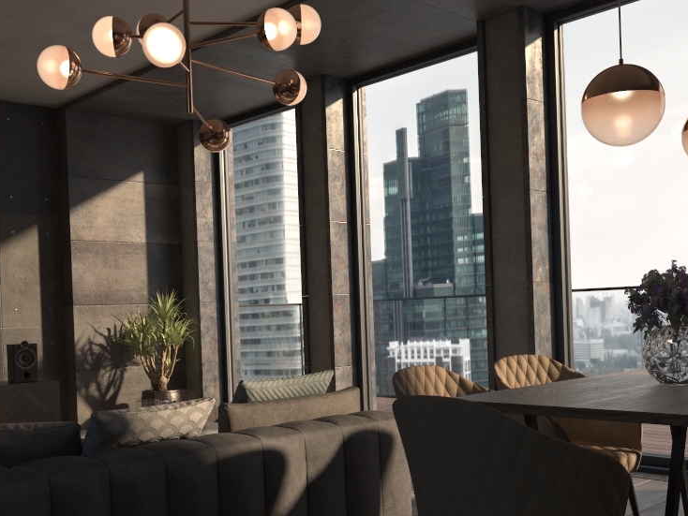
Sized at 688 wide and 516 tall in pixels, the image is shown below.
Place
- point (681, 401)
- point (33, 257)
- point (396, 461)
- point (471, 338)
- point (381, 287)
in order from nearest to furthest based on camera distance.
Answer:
point (681, 401) → point (396, 461) → point (471, 338) → point (381, 287) → point (33, 257)

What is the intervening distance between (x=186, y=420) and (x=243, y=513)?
41 cm

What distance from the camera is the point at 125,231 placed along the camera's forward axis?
802cm

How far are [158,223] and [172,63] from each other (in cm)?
471

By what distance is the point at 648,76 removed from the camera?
8.01 feet

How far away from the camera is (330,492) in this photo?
3263mm

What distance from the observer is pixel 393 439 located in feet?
11.7

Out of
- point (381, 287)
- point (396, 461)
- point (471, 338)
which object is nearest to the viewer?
point (396, 461)

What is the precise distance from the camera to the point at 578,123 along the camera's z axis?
5561 millimetres

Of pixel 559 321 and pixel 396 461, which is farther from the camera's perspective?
pixel 559 321

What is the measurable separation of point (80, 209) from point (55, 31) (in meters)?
2.24

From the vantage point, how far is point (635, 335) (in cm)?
521

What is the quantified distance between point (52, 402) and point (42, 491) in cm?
485

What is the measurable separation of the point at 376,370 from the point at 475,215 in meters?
1.58

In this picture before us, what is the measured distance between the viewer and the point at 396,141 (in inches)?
265

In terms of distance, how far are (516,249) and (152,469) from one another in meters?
3.43

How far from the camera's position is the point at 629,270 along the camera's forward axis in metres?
5.26

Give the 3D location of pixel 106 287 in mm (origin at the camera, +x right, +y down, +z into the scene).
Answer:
(-2252, 286, 7825)

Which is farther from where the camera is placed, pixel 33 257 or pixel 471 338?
pixel 33 257

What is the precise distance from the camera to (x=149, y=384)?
806cm

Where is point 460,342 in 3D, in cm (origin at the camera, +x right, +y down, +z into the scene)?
(88, 64, 620)

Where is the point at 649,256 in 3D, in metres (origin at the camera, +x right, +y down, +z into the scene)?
(1.89, -0.01, 5.18)

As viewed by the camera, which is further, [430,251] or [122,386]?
[122,386]
